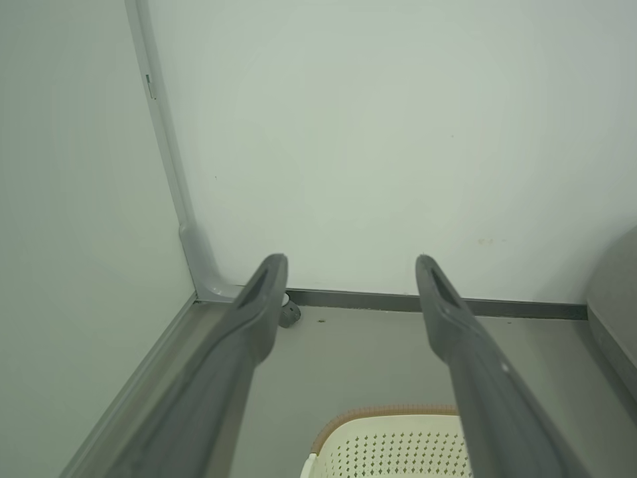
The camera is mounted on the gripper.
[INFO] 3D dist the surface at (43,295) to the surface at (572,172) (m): 0.86
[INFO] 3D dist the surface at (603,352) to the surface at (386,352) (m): 0.46
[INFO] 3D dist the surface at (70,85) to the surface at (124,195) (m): 0.17
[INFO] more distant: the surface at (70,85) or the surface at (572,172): surface at (572,172)
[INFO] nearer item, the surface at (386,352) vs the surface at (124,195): surface at (124,195)
